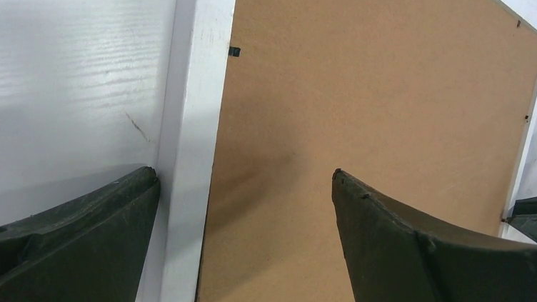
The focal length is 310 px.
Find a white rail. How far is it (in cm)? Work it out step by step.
Location: (190, 108)
Edges: (161, 132), (216, 139)
Size in pixels = sqrt((216 - 161)**2 + (139 - 132)**2) = 55 px
Real size ~ 2.6 cm
Distance = focal length * real size / size in pixels = 310 * 2.6 / 55 = 14.7 cm
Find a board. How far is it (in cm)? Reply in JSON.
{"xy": [368, 93], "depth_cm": 20.7}
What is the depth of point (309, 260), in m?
0.205
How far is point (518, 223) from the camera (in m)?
0.366
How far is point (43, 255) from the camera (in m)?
0.069
